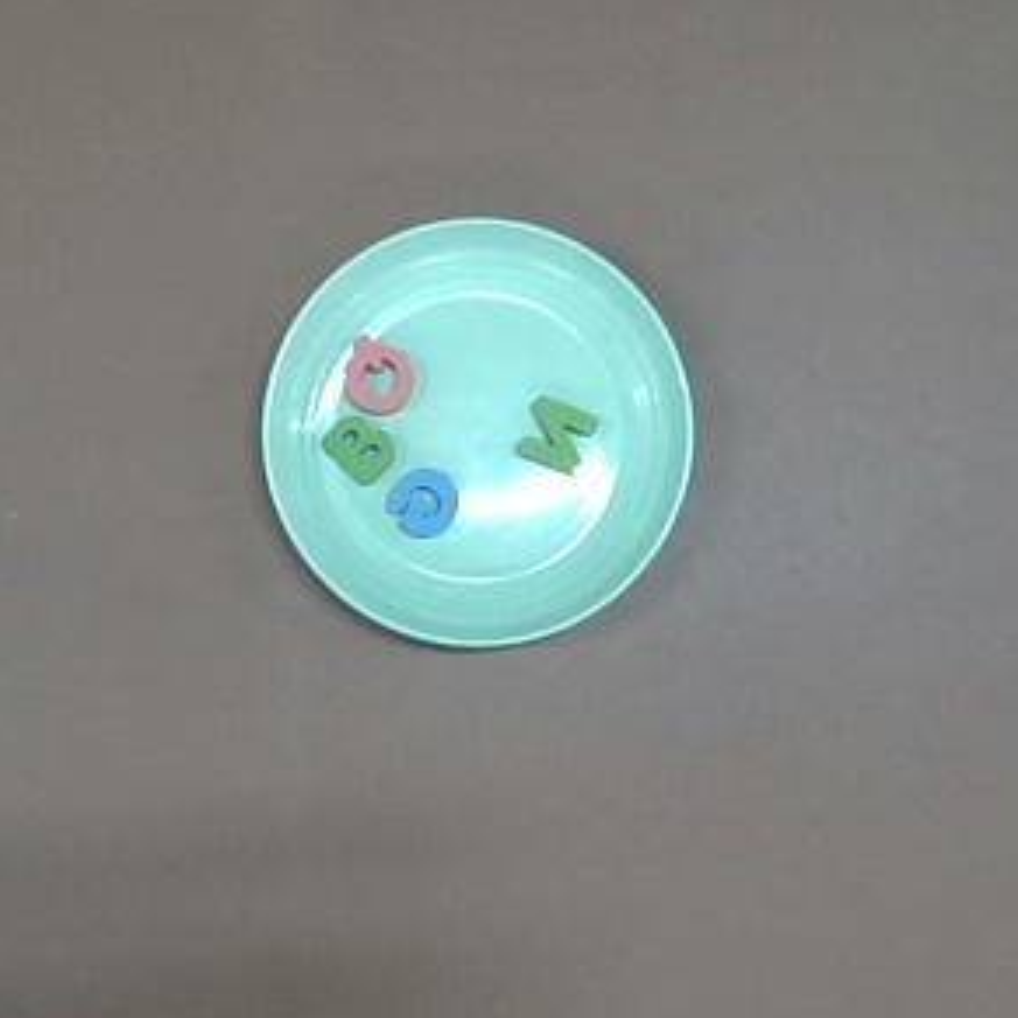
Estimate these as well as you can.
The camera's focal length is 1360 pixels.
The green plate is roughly 19.8cm across.
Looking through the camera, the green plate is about 64.3cm away.
